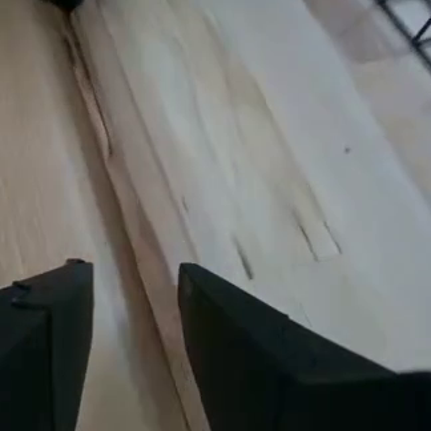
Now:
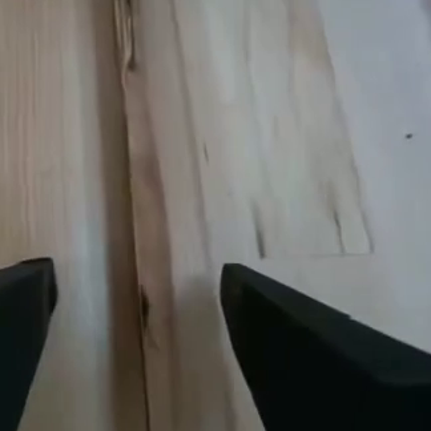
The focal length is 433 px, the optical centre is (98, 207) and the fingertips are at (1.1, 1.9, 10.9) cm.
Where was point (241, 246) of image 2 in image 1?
[232, 274]
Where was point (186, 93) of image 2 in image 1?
[158, 160]
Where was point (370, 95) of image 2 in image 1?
[307, 124]
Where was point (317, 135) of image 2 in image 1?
[272, 168]
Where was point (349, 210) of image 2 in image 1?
[312, 223]
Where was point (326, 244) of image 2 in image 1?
[301, 255]
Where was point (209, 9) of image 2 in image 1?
[160, 86]
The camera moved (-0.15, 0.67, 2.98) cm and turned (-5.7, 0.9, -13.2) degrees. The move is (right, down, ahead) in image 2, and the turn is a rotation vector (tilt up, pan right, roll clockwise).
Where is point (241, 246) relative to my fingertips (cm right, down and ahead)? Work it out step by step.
Same point in image 1: (232, 274)
Lens distortion: small
Corrected for the turn = (232, 274) rotated by (5.7, -0.9, 13.2) degrees = (209, 258)
Shift in x = 209 - 241 = -32 px
Pixels from centre = 209 - 98 = 111 px
Depth = (focal length · move right - pixels from centre · move ahead) / shift = (433 · (-0.15) - 111 · 2.98) / (-32) = (-64.95 - 330.78) / (-32) = -395.73 / (-32) = 12.4 cm
Right of the camera = (x - centre x) · depth / focal length = (241 - 98) · 12.4 / 433 = 4.1 cm
Down from the camera = (y - centre y) · depth / focal length = (246 - 207) · 12.4 / 433 = 1.1 cm
Offset = (right, down, depth) - fingertips = (4.1, 1.1, 12.4) - (1.1, 1.9, 10.9) = (3.0, -0.8, 1.5) cm
Would the fingertips close on that exact spot? no
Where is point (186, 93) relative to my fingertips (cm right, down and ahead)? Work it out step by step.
Same point in image 1: (158, 160)
Lens distortion: small
Corrected for the turn = (158, 160) rotated by (5.7, -0.9, 13.2) degrees = (166, 131)
Shift in y = 131 - 93 = 38 px
Pixels from centre = 131 - 207 = -76 px
Depth = (focal length · move down - pixels from centre · move ahead) / shift = (433 · 0.67 - (-76) · 2.98) / 38 = (290.11 - (-226.48)) / 38 = 516.59 / 38 = 13.6 cm
Right of the camera = (x - centre x) · depth / focal length = (186 - 98) · 13.6 / 433 = 2.8 cm
Down from the camera = (y - centre y) · depth / focal length = (93 - 207) · 13.6 / 433 = -3.6 cm
Offset = (right, down, depth) - fingertips = (2.8, -3.6, 13.6) - (1.1, 1.9, 10.9) = (1.7, -5.5, 2.7) cm
Would the fingertips close on that exact spot? no
